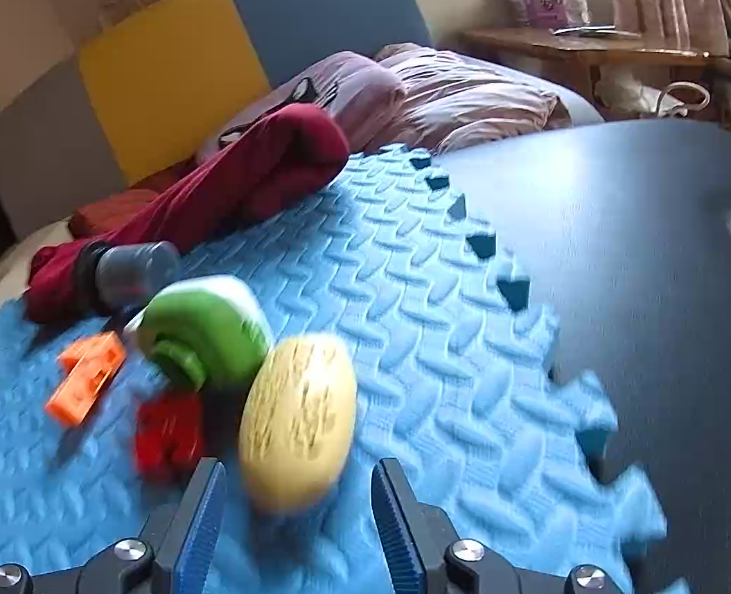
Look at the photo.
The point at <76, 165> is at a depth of 80cm.
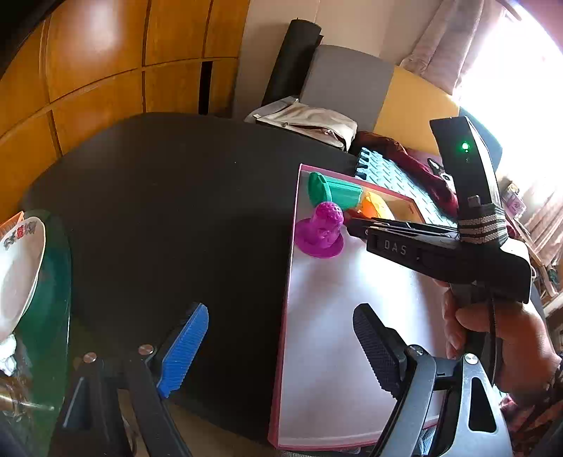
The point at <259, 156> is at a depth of 37cm.
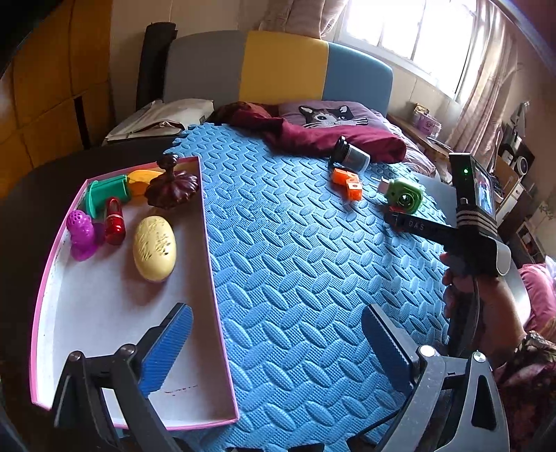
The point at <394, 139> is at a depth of 37cm.
